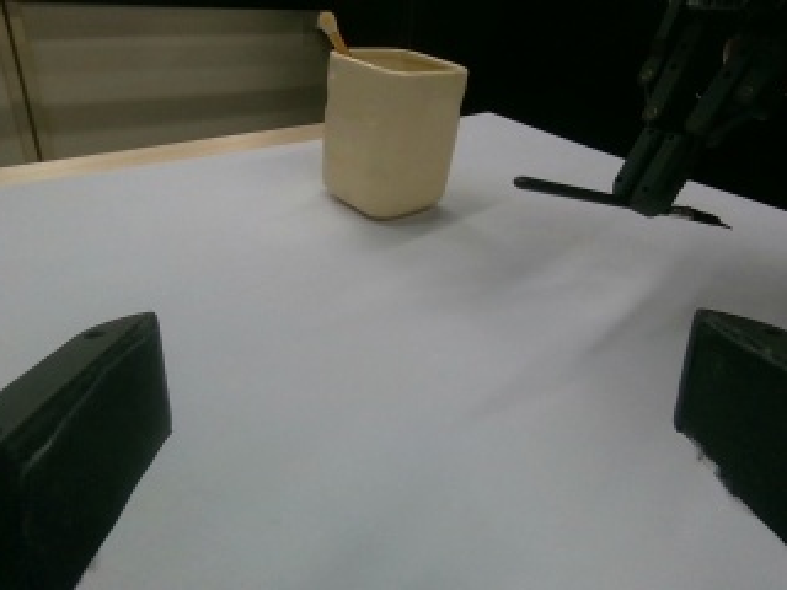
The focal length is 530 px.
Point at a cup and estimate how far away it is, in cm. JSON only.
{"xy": [394, 131], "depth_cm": 36.7}
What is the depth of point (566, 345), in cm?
30.4
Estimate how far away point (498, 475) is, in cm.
22.2
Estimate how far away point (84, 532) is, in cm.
6.7
